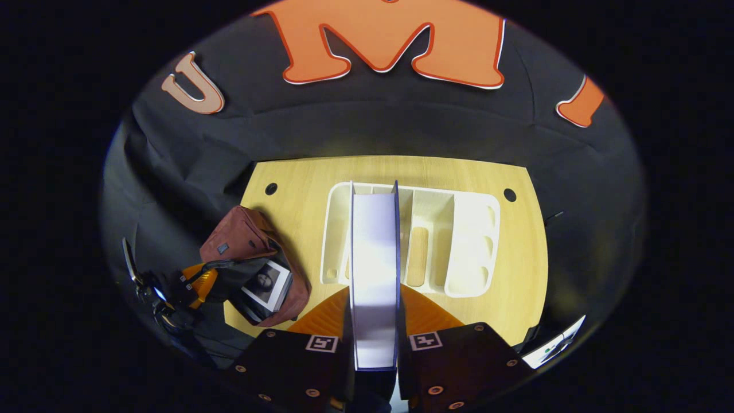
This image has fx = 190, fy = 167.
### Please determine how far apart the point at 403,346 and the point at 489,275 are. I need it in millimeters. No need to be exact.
319 mm

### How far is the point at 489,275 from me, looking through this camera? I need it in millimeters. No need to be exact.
284 mm

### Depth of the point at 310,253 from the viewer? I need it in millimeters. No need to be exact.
519 mm

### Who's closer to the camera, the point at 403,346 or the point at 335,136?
the point at 403,346

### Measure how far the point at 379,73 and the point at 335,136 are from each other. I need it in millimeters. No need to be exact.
263 mm

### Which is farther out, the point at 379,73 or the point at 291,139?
the point at 291,139

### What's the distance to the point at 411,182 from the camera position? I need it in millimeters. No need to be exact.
564 mm

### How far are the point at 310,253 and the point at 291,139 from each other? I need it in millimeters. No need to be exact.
386 mm

